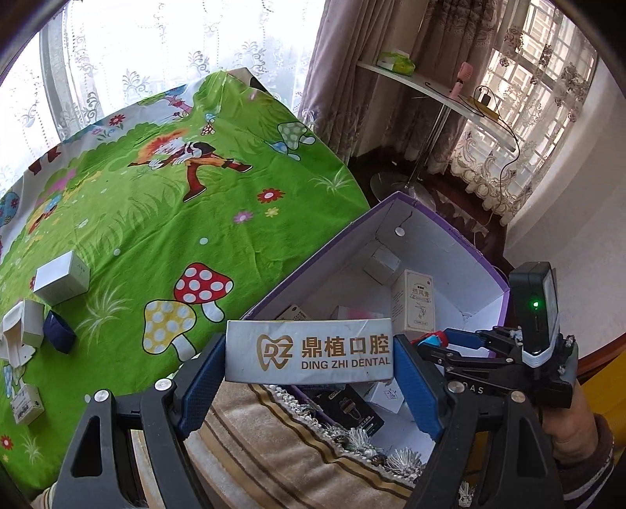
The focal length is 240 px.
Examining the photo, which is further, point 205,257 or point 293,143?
point 293,143

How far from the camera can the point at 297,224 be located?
0.926 feet

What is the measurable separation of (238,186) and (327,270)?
0.554 feet

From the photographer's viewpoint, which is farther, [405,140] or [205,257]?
[405,140]

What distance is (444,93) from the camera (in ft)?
2.12

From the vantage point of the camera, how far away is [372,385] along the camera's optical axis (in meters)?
0.28

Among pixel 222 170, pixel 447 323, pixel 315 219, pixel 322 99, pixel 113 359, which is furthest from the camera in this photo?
pixel 322 99

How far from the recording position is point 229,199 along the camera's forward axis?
0.968ft

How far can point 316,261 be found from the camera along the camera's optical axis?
26.6 centimetres

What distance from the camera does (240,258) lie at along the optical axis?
0.822 feet

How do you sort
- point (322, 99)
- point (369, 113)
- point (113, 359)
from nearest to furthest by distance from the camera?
point (113, 359), point (322, 99), point (369, 113)

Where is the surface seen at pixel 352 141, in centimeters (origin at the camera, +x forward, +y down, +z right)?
(114.2, -68.6, 23.4)

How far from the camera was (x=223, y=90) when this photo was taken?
0.36 m

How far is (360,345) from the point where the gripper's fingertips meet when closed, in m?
0.04

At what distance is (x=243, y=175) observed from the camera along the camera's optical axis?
1.062 ft

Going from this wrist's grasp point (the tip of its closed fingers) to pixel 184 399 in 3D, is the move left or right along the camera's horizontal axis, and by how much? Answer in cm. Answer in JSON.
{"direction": "left", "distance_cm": 4.1}

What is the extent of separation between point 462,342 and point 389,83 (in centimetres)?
133.9

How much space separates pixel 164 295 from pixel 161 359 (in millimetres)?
67

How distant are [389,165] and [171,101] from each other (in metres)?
1.42

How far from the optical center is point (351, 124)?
3.264 ft

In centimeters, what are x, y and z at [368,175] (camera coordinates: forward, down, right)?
(137.3, -58.5, 36.9)

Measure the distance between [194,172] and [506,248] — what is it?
1.63m

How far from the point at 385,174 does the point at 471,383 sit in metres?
1.50

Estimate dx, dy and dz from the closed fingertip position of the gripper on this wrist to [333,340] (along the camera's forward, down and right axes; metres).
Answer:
(-0.026, -0.004, 0.011)

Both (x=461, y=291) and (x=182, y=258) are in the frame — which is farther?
(x=461, y=291)

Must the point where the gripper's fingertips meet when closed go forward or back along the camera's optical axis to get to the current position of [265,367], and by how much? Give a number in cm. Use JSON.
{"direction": "back", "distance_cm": 3.4}

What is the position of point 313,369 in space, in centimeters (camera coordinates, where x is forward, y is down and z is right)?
(9.9, 4.3, 0.2)
